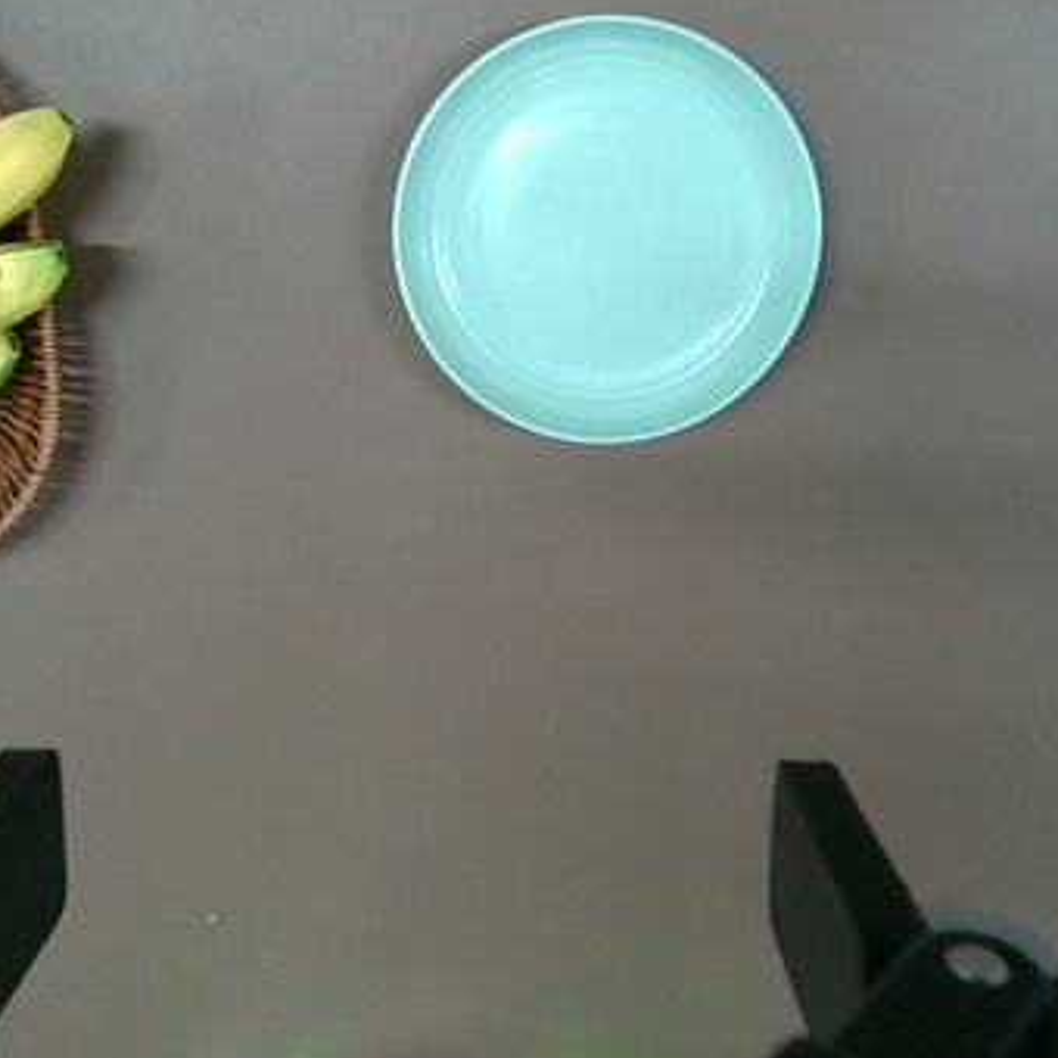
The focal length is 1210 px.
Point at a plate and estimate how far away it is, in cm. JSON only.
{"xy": [605, 191], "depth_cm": 57.5}
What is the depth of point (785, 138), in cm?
55.2
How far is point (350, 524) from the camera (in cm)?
62.1
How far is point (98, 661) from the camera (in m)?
0.644
